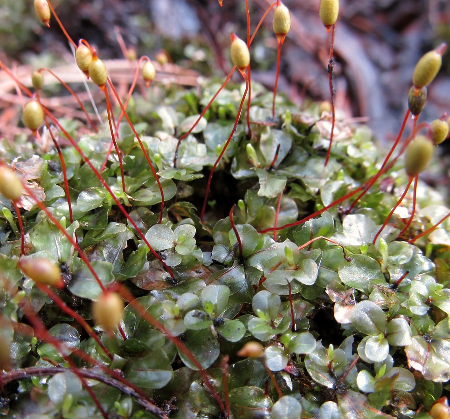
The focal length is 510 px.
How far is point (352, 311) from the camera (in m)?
0.039
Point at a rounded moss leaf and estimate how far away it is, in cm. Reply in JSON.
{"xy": [149, 370], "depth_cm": 3.6}
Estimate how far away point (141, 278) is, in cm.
4.2
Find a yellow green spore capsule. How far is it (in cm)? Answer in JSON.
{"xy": [428, 67], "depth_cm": 3.7}
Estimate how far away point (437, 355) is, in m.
0.039
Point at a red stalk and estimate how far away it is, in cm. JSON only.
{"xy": [225, 146], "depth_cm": 4.5}
